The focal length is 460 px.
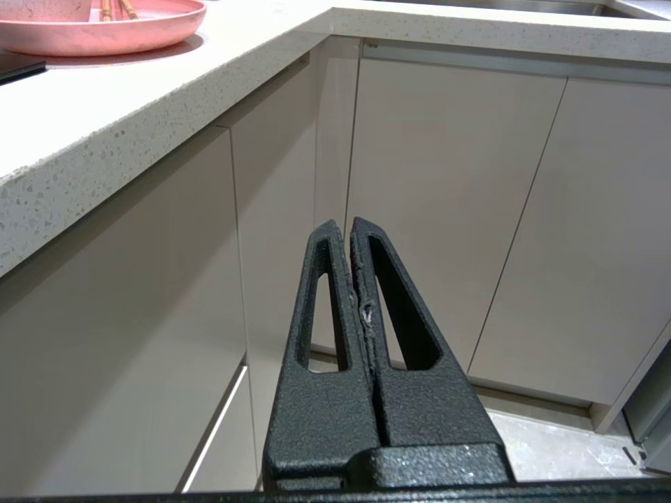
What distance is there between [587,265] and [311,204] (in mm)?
514

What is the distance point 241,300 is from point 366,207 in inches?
15.17

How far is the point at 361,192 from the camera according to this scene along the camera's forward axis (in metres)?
0.855

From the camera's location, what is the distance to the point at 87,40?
1.046 feet

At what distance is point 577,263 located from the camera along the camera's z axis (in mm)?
846

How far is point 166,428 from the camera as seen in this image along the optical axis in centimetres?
40.6

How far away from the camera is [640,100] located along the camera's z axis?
670 mm

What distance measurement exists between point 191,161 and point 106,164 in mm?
143

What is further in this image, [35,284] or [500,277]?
[500,277]

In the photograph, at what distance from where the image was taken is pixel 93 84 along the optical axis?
0.916 feet

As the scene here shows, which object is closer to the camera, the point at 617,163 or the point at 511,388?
the point at 617,163

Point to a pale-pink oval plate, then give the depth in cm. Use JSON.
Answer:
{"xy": [144, 28], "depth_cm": 33.6}

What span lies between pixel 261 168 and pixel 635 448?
1.064 m

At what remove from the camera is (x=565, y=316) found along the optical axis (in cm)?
91.9

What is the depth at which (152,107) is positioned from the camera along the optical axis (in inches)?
10.33

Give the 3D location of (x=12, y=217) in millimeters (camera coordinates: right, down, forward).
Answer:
(-135, -14, 180)

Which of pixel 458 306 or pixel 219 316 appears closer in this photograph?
pixel 219 316

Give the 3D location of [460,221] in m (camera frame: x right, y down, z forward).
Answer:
(0.228, -0.054, 0.847)
